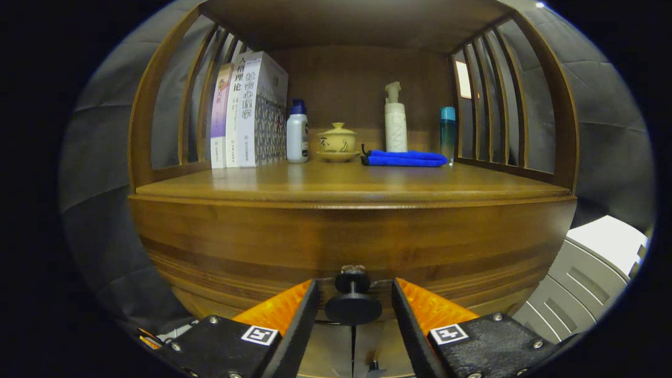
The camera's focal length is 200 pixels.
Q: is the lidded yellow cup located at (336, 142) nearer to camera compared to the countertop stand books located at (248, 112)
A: No
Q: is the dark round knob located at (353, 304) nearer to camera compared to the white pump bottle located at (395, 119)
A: Yes
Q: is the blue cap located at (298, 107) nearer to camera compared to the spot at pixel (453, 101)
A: Yes
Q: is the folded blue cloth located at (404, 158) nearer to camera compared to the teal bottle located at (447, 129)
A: Yes
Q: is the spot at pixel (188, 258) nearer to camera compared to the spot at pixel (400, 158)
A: Yes
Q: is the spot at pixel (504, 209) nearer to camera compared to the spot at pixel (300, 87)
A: Yes
